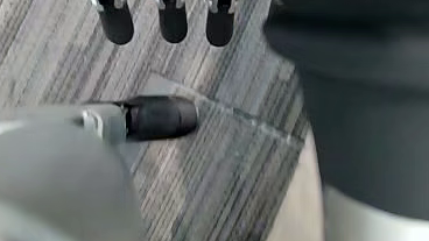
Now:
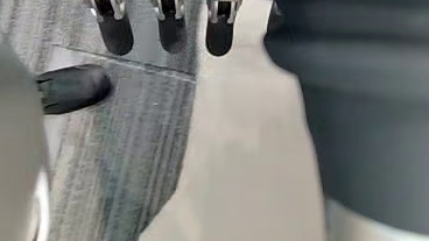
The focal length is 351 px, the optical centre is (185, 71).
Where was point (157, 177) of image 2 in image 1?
[222, 234]
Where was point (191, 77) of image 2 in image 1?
[281, 133]
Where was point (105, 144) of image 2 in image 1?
[176, 182]
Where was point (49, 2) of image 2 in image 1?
[157, 27]
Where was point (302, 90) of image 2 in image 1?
on the gripper
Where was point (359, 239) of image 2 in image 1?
on the gripper
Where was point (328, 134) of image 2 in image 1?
on the gripper
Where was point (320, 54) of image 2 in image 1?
on the gripper
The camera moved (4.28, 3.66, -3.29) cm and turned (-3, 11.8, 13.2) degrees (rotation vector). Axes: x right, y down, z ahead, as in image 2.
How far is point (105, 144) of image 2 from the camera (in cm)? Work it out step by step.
Same point in image 1: (176, 182)
Lens distortion: small
With the camera's turn undone = (176, 182) rotated by (3, -11.8, -13.2) degrees = (128, 172)
Parallax in y = 172 − 144 = 28 px
Pixels from centre = 172 − 71 = 101 px
Depth = (focal length × move down − pixels from centre × move ahead) ÷ parallax = (351 × 3.66 − 101 × (-3.29)) ÷ 28 = (1284.66 − (-332.29)) ÷ 28 = 1616.95 ÷ 28 = 57.7 cm
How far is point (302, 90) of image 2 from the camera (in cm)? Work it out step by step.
Same point in image 1: it moves with the camera, so can't triangulate
Estimated depth ≈ 6.8 cm
